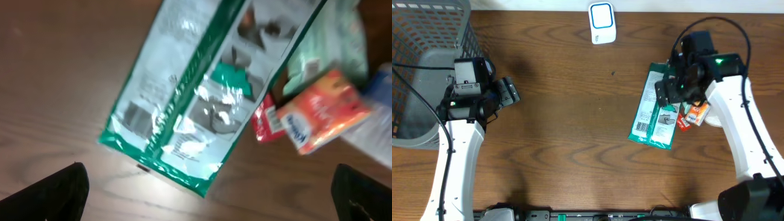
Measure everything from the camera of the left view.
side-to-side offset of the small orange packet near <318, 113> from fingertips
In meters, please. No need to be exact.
0.10 to the right

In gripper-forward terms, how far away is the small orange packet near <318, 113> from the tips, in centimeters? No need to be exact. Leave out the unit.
13

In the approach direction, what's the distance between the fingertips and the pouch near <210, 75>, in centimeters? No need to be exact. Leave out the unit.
15

